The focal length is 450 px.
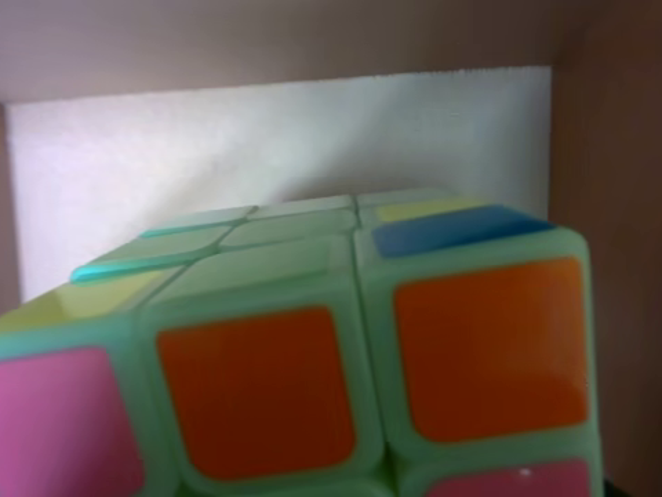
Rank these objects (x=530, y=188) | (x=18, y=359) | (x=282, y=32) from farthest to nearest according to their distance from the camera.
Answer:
(x=530, y=188) → (x=282, y=32) → (x=18, y=359)

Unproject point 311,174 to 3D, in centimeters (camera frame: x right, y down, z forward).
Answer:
(-0.7, -2.4, 14.7)

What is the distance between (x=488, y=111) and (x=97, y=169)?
135 millimetres

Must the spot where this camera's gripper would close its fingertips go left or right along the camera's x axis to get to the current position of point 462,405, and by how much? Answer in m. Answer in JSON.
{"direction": "right", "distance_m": 0.016}

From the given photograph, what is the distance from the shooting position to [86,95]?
155 millimetres

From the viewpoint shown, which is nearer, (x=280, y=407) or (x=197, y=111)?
(x=280, y=407)

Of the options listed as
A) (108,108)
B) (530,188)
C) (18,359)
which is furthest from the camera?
(108,108)

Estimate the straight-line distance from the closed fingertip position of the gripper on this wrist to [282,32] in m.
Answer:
0.086

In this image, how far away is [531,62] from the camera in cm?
13.0

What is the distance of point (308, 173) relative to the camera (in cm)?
14.7

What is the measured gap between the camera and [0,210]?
158 millimetres

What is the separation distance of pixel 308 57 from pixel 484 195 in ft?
0.218

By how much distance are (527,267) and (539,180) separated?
103 mm

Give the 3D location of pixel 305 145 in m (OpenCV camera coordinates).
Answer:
(-0.008, -0.034, 0.146)

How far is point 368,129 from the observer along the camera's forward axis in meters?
0.142

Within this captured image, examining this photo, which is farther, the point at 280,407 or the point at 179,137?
the point at 179,137

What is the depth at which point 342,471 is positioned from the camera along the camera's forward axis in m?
0.050

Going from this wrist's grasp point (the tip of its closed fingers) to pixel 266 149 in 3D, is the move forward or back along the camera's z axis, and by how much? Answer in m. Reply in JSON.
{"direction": "forward", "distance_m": 0.053}

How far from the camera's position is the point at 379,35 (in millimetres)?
108

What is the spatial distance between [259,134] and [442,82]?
6.0cm

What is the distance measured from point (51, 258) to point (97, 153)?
0.044 meters

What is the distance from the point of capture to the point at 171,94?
0.152 m

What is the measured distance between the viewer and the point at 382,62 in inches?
5.01

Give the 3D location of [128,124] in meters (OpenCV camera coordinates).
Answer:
(-0.071, -0.044, 0.156)

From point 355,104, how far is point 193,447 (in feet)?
0.385

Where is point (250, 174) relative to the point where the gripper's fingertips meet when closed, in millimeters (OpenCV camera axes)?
(-25, -59, 55)
